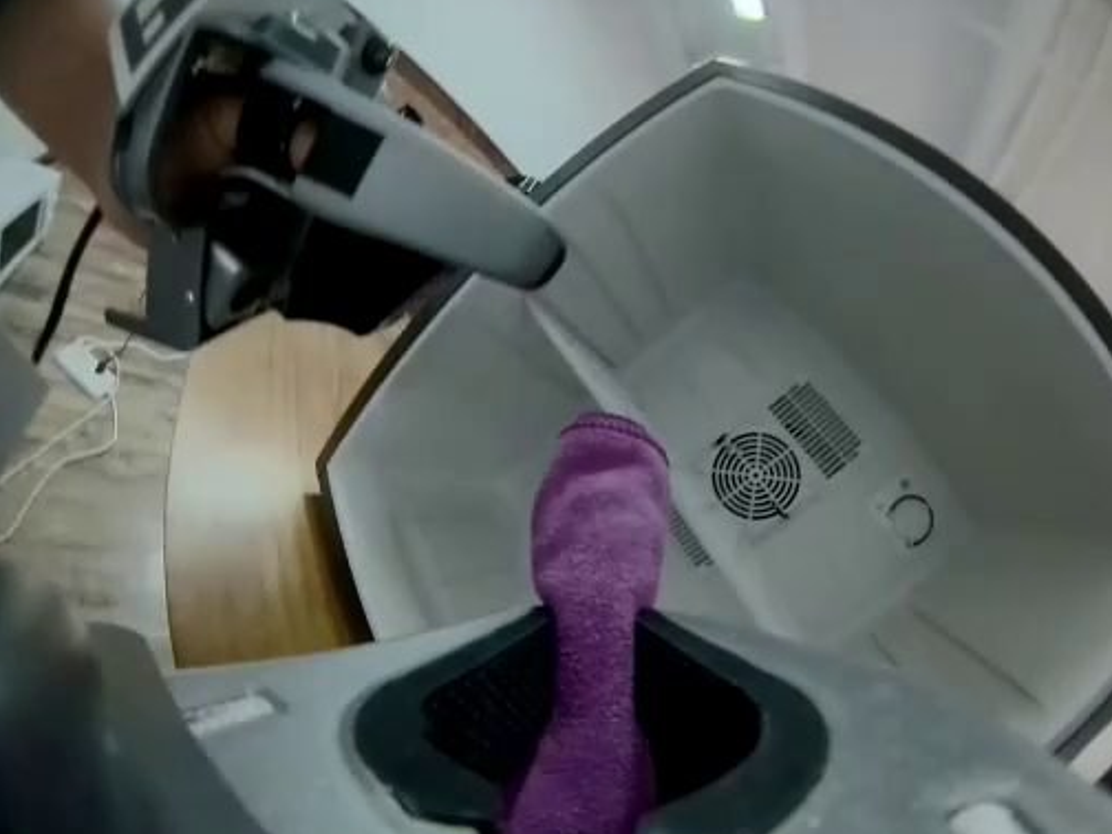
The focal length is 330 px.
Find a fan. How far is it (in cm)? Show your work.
Pixel: (755, 468)
Endpoints: (711, 476), (802, 476)
Apparent span = 802 - 711 = 91 px
Real span ≈ 8.3 cm
Distance from the camera = focal length × real span / apparent span = 330 × 8.3 / 91 = 30.1 cm
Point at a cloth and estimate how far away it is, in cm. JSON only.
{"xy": [599, 581], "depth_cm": 10.0}
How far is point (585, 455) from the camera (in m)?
0.116
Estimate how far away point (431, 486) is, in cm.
30.9
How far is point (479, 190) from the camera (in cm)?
6.8
